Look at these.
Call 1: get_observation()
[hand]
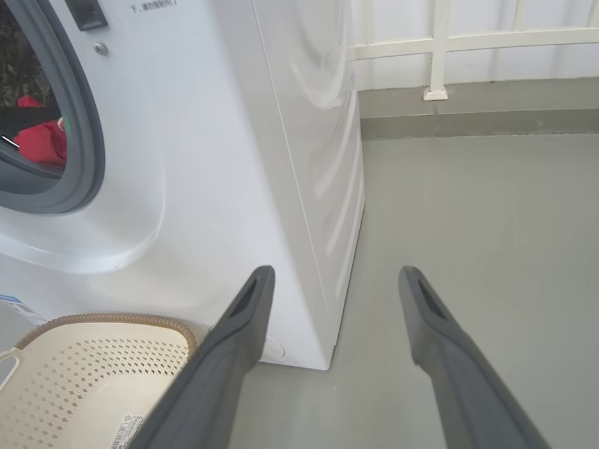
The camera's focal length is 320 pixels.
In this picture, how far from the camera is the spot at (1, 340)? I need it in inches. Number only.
25.2
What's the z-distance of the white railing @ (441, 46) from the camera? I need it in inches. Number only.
31.6
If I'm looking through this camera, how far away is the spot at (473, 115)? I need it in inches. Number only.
31.5
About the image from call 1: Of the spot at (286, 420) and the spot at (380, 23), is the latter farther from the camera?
yep
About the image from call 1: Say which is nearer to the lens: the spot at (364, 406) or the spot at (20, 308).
spot at (364, 406)
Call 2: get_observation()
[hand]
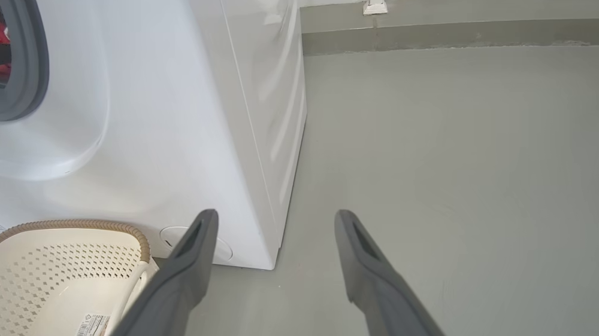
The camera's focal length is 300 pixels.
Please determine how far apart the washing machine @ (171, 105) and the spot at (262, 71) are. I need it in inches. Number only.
4.8
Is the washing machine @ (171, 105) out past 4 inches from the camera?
yep
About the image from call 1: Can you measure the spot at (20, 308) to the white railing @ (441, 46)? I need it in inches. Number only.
42.8
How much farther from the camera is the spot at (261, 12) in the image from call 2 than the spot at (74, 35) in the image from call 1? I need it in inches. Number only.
3.5
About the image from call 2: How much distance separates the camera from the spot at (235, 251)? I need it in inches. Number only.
15.5
